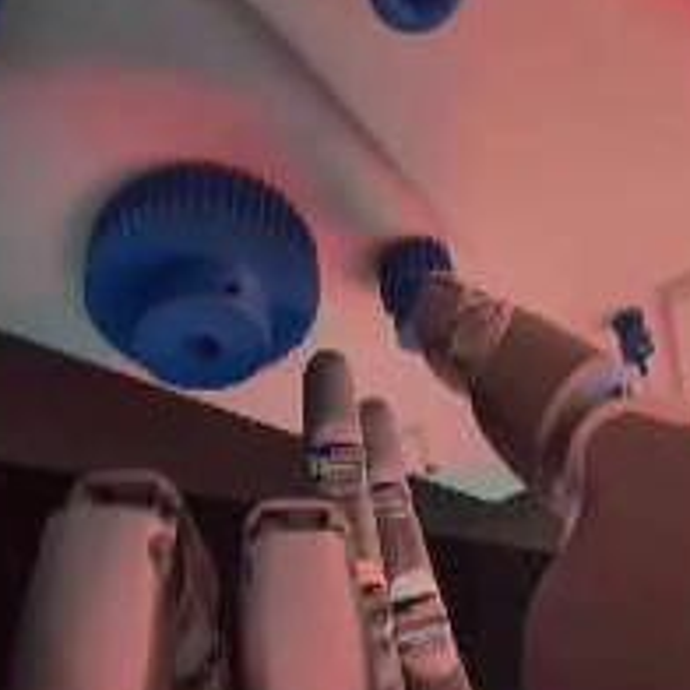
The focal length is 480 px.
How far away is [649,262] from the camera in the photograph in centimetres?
14.2

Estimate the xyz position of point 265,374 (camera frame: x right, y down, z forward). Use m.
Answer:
(-0.030, 0.008, 0.183)

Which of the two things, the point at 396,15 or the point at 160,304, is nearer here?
the point at 396,15

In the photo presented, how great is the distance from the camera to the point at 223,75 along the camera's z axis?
96 millimetres

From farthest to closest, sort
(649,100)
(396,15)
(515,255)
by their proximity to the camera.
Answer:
(515,255)
(649,100)
(396,15)

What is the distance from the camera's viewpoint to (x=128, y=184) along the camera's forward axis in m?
0.112

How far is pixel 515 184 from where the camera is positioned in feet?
0.385

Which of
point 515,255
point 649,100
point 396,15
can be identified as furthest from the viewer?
point 515,255

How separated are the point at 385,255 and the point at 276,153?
0.138 feet

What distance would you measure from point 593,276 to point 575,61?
8.1 cm

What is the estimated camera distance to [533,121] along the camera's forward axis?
0.328 feet

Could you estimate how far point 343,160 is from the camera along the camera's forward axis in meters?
0.115

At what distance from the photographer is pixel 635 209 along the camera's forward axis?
4.78 inches

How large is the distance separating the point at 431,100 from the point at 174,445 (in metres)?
0.178

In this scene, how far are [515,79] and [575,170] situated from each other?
3.2cm

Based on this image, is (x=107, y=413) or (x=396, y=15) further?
(x=107, y=413)

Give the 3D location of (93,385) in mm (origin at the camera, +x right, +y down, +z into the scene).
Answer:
(-96, 7, 176)

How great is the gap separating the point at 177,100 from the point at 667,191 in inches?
4.86

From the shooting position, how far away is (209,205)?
0.356 ft

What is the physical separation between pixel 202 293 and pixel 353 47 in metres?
0.053

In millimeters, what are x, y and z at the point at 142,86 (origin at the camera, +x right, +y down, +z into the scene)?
(-43, -43, 95)

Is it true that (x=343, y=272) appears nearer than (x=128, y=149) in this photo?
No

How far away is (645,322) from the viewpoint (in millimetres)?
169
